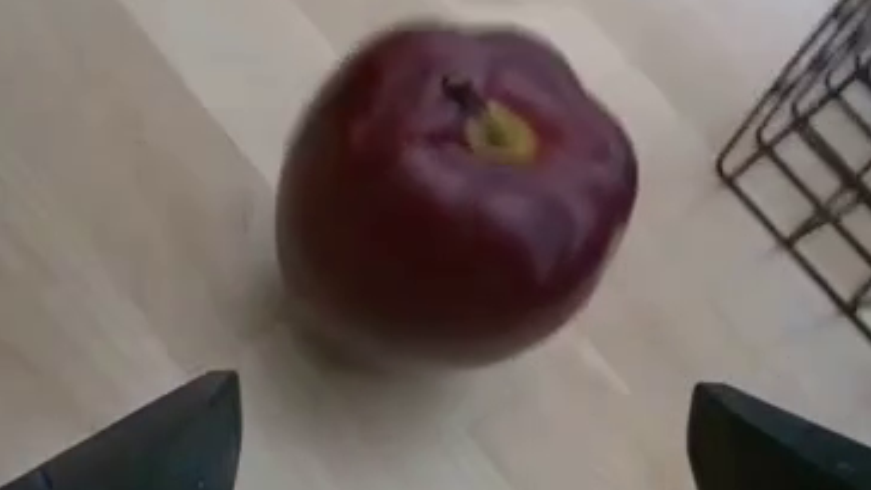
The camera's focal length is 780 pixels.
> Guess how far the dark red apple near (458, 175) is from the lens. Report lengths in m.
0.133 meters
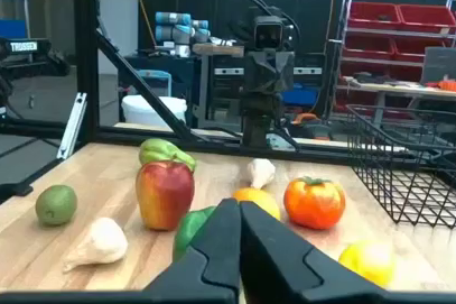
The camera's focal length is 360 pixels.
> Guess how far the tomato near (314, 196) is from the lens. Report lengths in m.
0.472 meters
